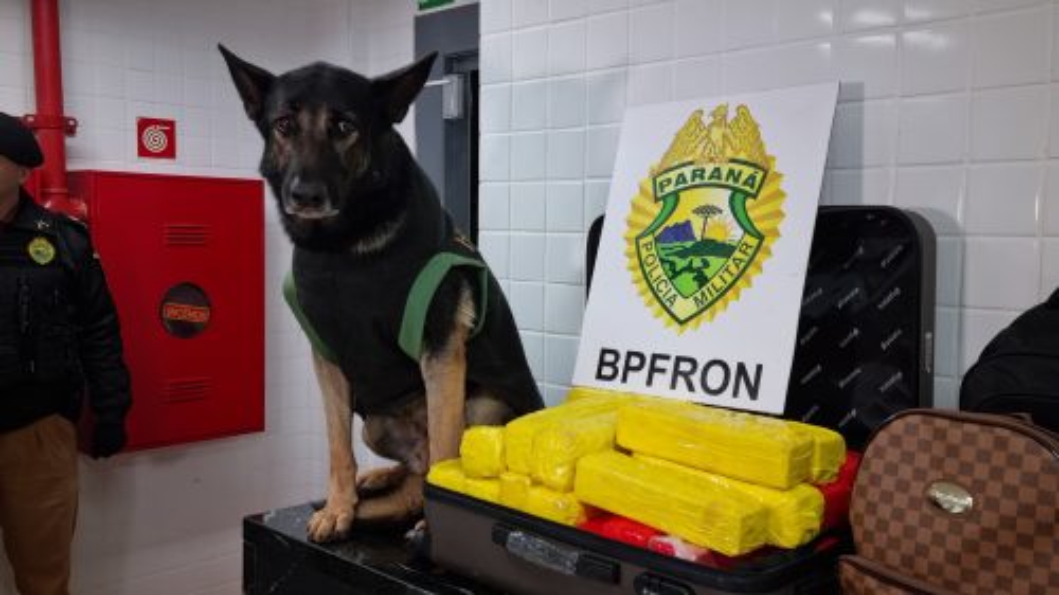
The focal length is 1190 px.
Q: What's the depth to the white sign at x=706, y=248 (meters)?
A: 2.022 m from the camera.
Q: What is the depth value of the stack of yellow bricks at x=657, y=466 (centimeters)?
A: Roughly 170.8 cm from the viewpoint.
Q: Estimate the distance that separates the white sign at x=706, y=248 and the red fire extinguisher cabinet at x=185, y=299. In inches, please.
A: Estimated: 74.2 in.
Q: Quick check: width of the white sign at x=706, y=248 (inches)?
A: The white sign at x=706, y=248: about 13.8 in.
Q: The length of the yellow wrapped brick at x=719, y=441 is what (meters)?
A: About 0.279 m.
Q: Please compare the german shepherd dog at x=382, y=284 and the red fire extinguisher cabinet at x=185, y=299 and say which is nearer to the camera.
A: The german shepherd dog is nearer.
